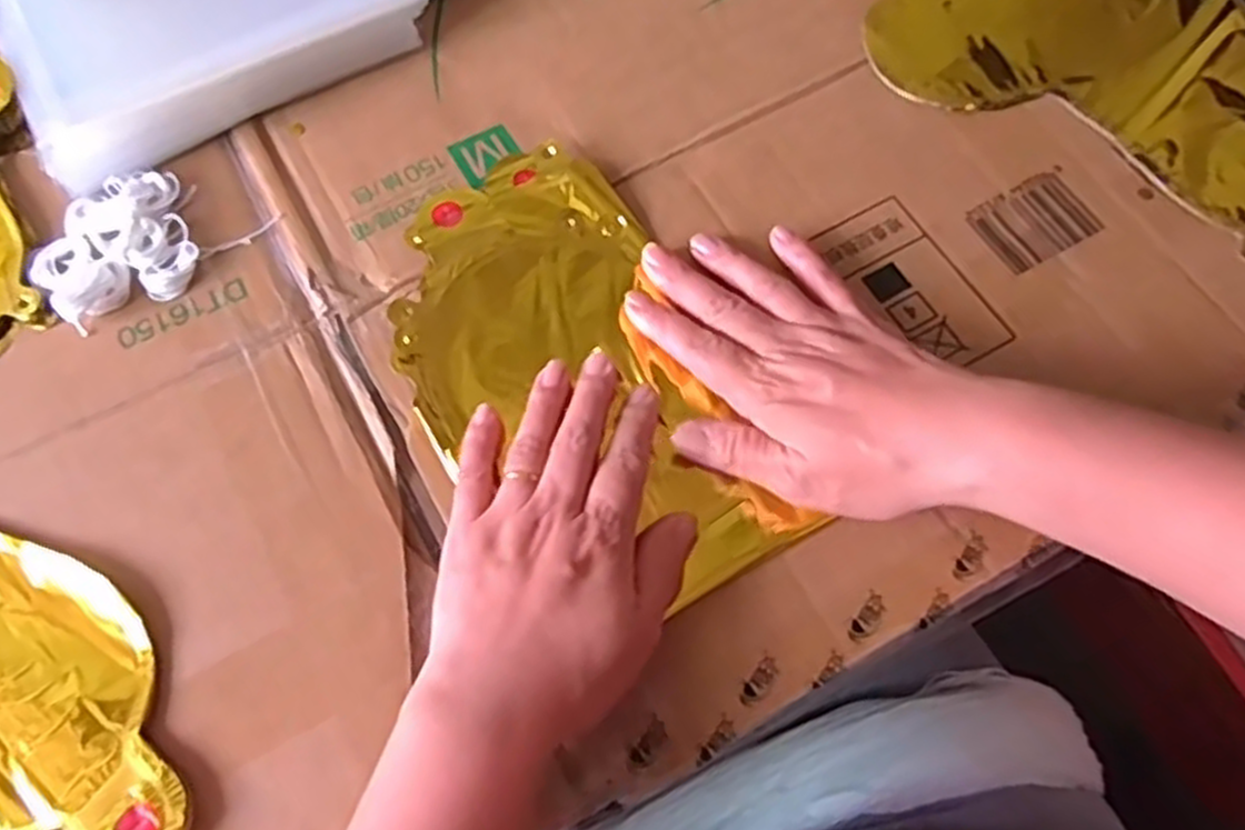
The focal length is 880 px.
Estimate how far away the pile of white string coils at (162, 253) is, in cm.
43.7
